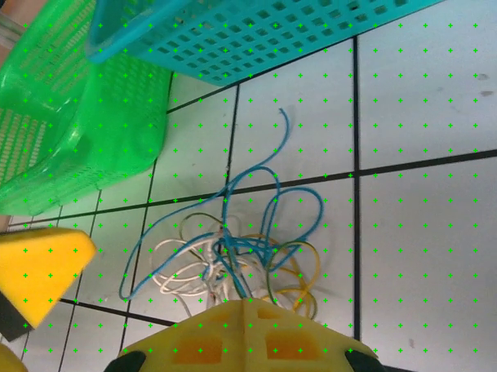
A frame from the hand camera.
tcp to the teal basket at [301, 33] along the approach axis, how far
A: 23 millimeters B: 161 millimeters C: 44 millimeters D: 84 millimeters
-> B
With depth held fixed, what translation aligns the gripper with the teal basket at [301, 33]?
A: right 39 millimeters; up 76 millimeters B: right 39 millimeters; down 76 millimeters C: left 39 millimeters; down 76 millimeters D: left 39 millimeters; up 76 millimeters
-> A
